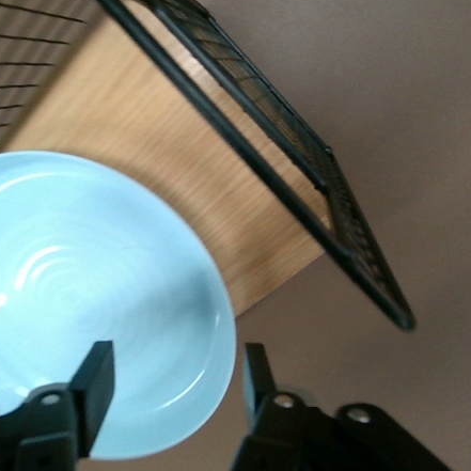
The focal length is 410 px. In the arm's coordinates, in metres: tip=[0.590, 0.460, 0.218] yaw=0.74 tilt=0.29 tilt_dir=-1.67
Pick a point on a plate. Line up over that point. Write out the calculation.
Plate: pixel (67, 269)
Where the gripper would land: (209, 300)
Error right in the image ≈ -0.085 m
Error up in the image ≈ 0.007 m
Image right, in the arm's axes = (cos(yaw), sin(yaw)) = (cos(0.74), sin(0.74)) = (0.738, 0.674)
Image up, in the arm's axes = (-sin(yaw), cos(yaw)) = (-0.674, 0.738)
Move = error right × image right + error up × image up = -0.085 × (0.738, 0.674) + 0.007 × (-0.674, 0.738) = (-0.067, -0.052) m
Target = tip + move = (0.590, 0.460) + (-0.067, -0.052) = (0.523, 0.408) m
Length of the move = √((-0.067)² + (-0.052)²) = 0.085 m
Lined up to begin with (within 0.02 m)? 0.085 ≥ 0.02, so no
